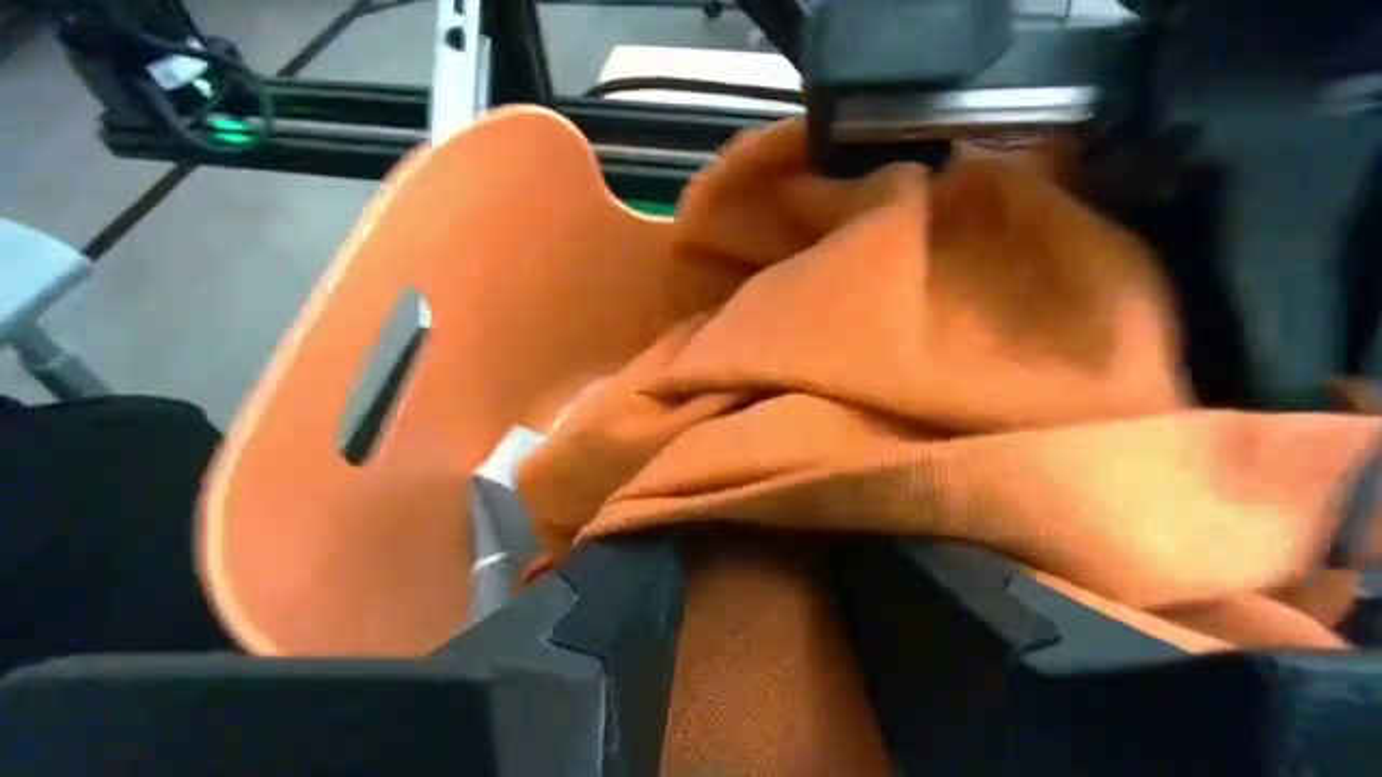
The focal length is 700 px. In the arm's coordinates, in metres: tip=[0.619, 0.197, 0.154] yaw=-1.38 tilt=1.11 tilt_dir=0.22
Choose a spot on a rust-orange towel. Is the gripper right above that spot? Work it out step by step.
Rust-orange towel: pixel (756, 616)
Where the gripper would land: (770, 511)
Error right in the picture ~ -0.003 m
Error up in the picture ~ -0.019 m
Picture right, in the arm's axes = (cos(yaw), sin(yaw)) = (cos(-1.38), sin(-1.38)) = (0.190, -0.982)
Picture up, in the arm's axes = (-sin(yaw), cos(yaw)) = (0.982, 0.190)
Move = error right * picture right + error up * picture up = -0.003 * (0.190, -0.982) + (-0.019) * (0.982, 0.190) = (-0.019, -0.001) m
New position = tip + move = (0.619, 0.197) + (-0.019, -0.001) = (0.600, 0.196) m
Length of the move = sqrt((-0.019)**2 + (-0.001)**2) = 0.019 m
Lined up (within 0.02 m)? 0.019 < 0.02, so yes
